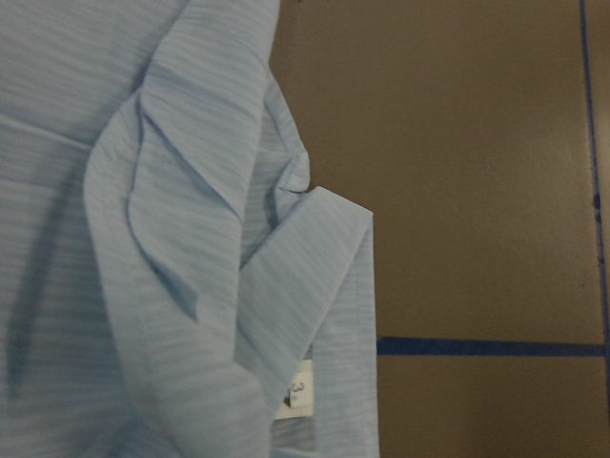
In this photo, of the spot at pixel [74, 384] and the spot at pixel [106, 52], the more distant one is the spot at pixel [106, 52].
The distance from the spot at pixel [550, 305] to the spot at pixel [74, 384] is 32.0 cm.
A straight line from the spot at pixel [176, 106] to the spot at pixel [225, 208] would be 4.9 cm long.
The distance from the camera to the spot at pixel [550, 305] is 33.3 cm.
